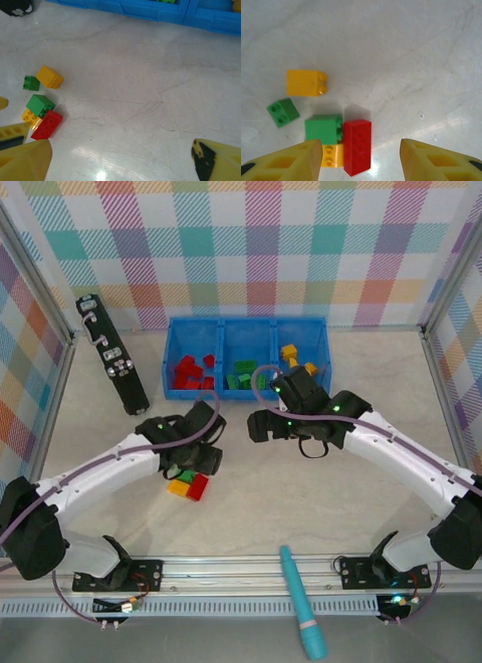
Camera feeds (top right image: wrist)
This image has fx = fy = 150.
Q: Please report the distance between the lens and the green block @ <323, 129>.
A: 0.179 m
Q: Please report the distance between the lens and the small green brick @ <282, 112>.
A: 0.183 m
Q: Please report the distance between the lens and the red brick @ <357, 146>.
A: 0.184 m
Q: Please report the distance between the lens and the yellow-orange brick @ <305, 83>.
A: 0.176 m
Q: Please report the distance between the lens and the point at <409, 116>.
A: 0.206 m
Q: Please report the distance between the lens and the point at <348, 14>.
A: 0.200 m
